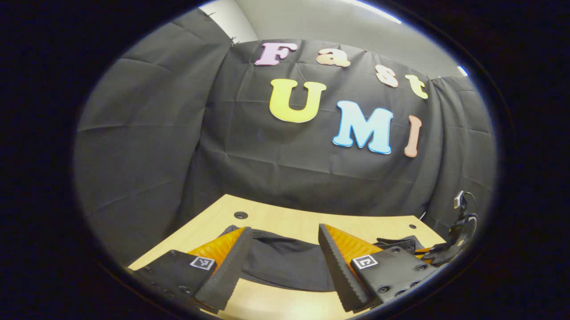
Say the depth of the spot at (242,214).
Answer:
Around 58 cm.
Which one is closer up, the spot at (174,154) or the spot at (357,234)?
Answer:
The spot at (357,234) is the nearer one.
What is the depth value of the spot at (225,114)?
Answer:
94 cm from the camera.
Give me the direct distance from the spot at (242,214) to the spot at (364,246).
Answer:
Just about 60 cm.
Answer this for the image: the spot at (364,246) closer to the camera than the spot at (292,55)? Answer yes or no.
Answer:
yes
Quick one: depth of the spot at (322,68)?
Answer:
It's roughly 77 cm from the lens.
